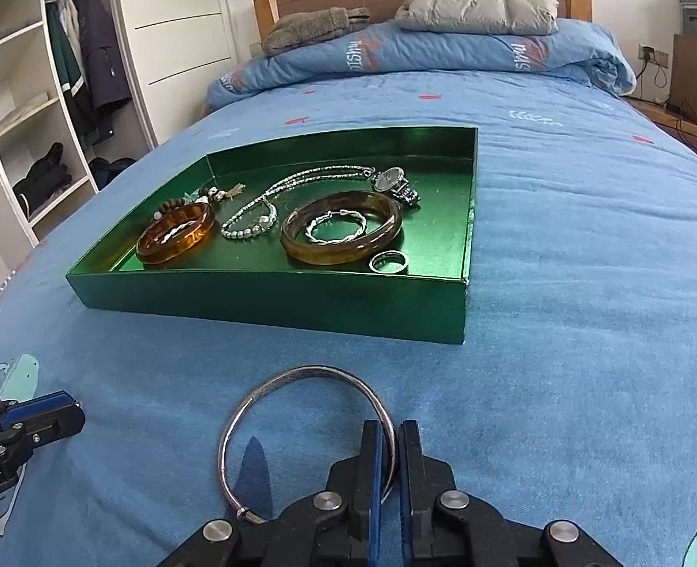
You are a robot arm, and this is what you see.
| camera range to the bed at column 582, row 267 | 16.8 cm |
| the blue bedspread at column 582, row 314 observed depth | 14.2 cm |
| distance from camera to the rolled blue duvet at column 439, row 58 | 96.4 cm |
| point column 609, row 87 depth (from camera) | 81.5 cm |
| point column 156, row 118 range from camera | 127.4 cm |
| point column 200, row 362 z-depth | 16.4 cm |
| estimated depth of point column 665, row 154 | 32.9 cm |
